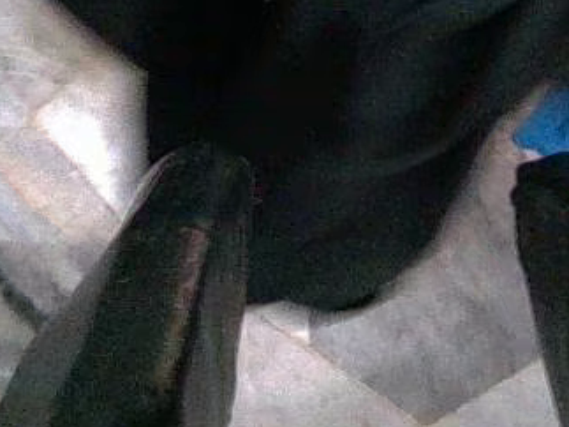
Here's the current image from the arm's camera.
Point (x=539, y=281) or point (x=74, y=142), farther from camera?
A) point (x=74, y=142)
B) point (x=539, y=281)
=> A) point (x=74, y=142)
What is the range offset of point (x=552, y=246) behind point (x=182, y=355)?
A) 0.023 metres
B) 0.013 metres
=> A) 0.023 metres
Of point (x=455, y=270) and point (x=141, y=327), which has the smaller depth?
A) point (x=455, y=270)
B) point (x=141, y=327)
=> B) point (x=141, y=327)
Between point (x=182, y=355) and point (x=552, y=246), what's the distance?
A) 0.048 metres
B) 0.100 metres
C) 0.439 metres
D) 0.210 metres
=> A) 0.048 metres
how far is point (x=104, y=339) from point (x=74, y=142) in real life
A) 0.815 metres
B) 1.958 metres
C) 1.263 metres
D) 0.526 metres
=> A) 0.815 metres
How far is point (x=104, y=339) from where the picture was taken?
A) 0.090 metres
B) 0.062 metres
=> B) 0.062 metres
